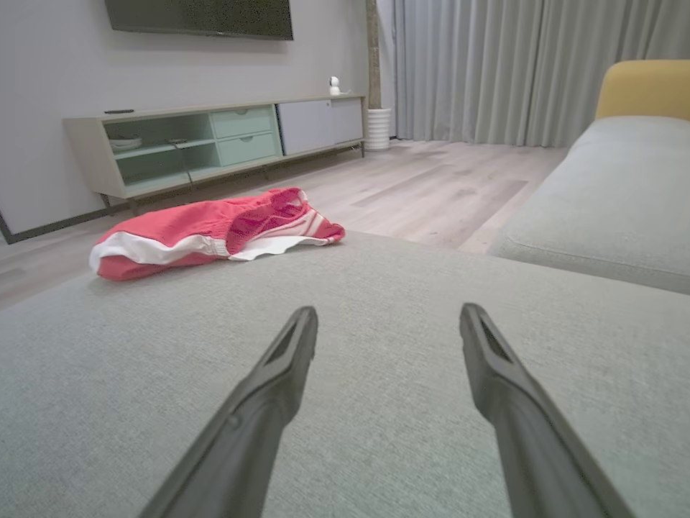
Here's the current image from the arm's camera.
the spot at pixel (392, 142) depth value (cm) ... 406.6
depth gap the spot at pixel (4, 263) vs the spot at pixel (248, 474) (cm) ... 153.0
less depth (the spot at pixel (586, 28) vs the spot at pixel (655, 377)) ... spot at pixel (655, 377)
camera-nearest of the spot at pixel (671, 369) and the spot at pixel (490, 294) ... spot at pixel (671, 369)
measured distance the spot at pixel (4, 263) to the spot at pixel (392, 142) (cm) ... 343.7
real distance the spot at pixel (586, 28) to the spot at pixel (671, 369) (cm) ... 369.9
